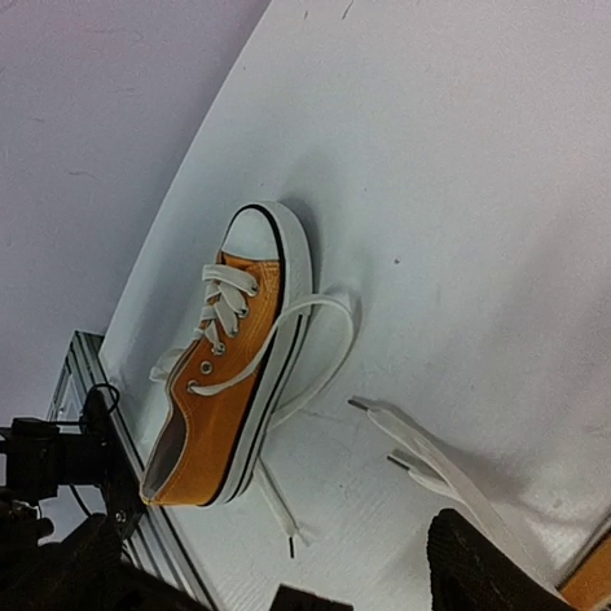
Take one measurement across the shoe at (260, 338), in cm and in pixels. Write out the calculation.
Actual size ≈ 22.0 cm
Edge pixels: (178, 504), (308, 244)
Size in pixels = √((308 - 178)² + (504 - 244)²) = 291 px
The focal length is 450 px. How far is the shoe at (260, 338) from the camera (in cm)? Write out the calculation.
Depth = focal length · actual size / size in pixels = 450 · 22.0 / 291 = 34.0 cm
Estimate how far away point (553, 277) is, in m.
0.20
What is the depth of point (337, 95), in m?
0.34
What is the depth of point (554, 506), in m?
0.18
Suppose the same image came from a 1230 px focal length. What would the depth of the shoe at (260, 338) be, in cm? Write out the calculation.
Depth = focal length · actual size / size in pixels = 1230 · 22.0 / 291 = 93.0 cm
